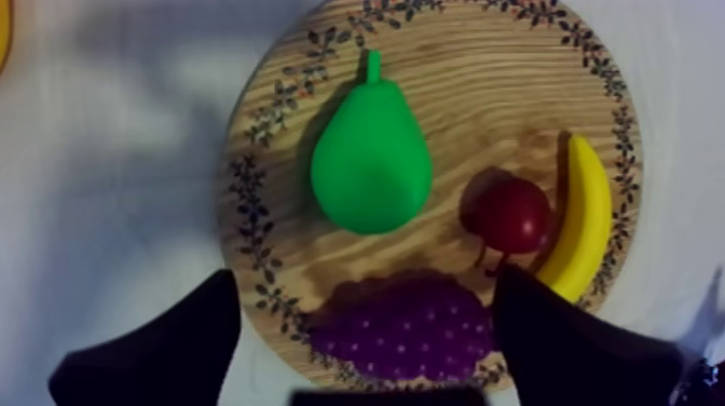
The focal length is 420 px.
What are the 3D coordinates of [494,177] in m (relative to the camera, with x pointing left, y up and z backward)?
(-0.094, 0.021, -0.287)

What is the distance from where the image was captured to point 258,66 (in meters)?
0.24

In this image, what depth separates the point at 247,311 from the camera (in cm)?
27.1

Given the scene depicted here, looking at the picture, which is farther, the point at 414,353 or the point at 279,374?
the point at 279,374

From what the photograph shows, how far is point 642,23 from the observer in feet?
0.94

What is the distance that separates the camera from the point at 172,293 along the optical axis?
10.52 inches

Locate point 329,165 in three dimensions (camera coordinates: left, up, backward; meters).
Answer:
(0.018, 0.023, -0.232)

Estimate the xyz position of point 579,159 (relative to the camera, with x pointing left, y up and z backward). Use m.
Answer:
(-0.161, 0.035, -0.278)

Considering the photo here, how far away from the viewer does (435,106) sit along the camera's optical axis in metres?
0.27

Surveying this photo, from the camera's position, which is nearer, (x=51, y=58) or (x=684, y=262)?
(x=51, y=58)

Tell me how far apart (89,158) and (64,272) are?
9.0cm

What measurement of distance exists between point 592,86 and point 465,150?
0.404ft

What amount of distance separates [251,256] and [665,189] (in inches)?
14.66

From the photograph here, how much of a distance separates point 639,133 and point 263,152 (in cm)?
30.4

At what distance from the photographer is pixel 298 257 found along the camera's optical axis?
0.900 ft

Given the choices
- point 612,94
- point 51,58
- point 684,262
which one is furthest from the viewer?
point 684,262

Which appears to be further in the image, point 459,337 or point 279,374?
point 279,374

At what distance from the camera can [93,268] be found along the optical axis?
9.93 inches

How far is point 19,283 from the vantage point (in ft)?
0.79

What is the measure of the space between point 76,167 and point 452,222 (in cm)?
26.7

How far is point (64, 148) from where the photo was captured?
0.756 feet

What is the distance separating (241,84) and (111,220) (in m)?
0.13

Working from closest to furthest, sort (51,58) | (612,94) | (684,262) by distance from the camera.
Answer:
(51,58), (612,94), (684,262)
